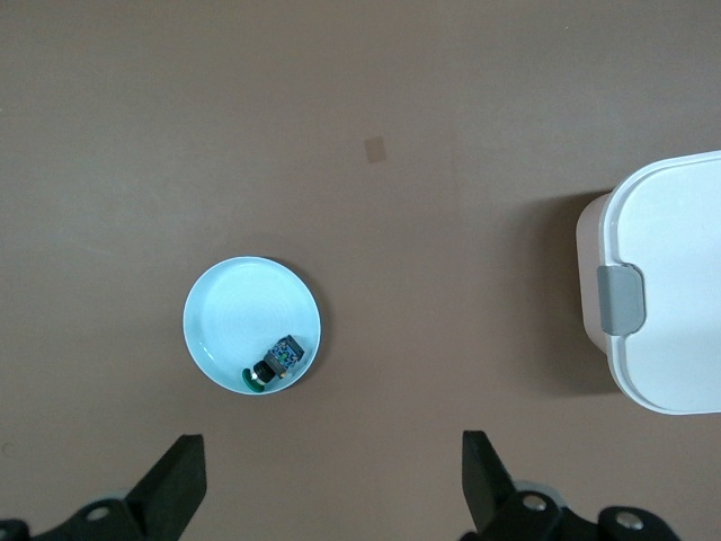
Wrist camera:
Operator: How much further along its pointing direction must the tool tip go to reach the level of the white plate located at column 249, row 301?
Options: 27 inches | 45 inches | 17 inches | 10 inches
Robot: 17 inches
Operator: What lateral offset separates the white plate from the gripper's fingertips?
Options: 6 inches left | 6 inches right
Robot: 6 inches left
